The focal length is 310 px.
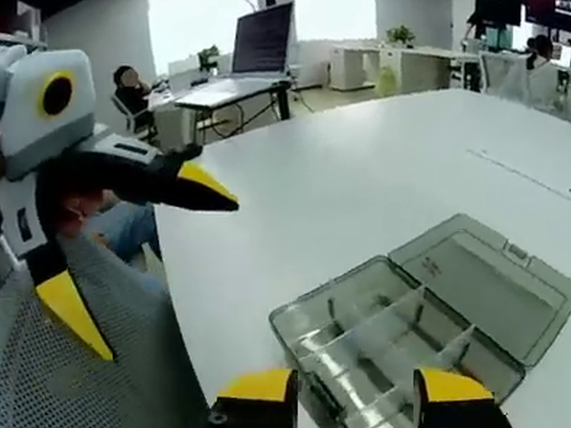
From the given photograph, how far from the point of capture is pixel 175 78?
2.384 m

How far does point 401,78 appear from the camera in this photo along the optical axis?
3662 mm

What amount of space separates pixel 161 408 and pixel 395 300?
235 mm

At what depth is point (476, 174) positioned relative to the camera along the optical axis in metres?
0.447

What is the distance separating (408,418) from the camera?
0.170 meters

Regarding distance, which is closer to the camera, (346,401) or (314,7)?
(346,401)

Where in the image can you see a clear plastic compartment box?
[421,331]

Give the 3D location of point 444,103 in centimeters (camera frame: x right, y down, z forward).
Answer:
(50.7, -38.0, 86.6)

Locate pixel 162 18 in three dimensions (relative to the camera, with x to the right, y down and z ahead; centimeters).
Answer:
(-191.3, -280.0, 350.0)

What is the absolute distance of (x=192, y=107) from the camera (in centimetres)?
82.9

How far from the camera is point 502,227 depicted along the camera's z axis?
321 millimetres

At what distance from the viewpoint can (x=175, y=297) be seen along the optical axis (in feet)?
1.083

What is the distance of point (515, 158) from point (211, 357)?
62.4 centimetres

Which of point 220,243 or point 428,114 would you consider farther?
point 428,114

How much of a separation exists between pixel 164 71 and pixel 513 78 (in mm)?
4223

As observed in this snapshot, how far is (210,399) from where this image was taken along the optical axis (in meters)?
0.219

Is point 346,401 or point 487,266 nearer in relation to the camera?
point 346,401

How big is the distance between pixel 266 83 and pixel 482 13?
3863 mm
